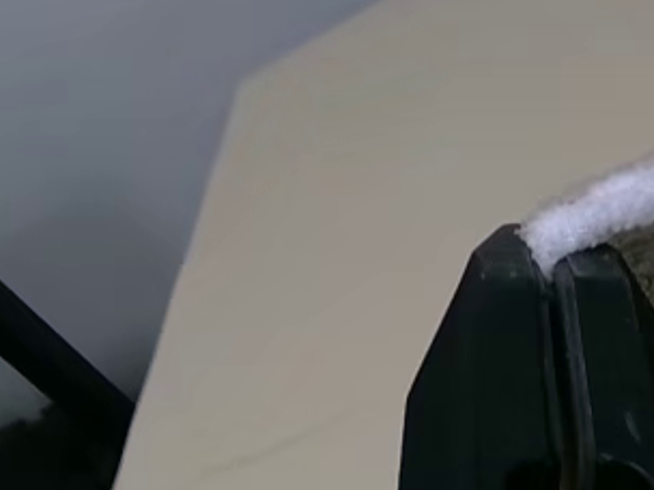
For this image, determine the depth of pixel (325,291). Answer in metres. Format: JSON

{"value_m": 0.519}

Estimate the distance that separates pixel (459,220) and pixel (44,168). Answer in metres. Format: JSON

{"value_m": 1.032}

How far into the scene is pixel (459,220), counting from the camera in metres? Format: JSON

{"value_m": 0.485}

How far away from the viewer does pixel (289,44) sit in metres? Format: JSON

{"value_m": 1.251}

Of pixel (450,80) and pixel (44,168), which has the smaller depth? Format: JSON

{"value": "pixel (450,80)"}

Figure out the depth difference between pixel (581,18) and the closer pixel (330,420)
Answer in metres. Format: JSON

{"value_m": 0.163}

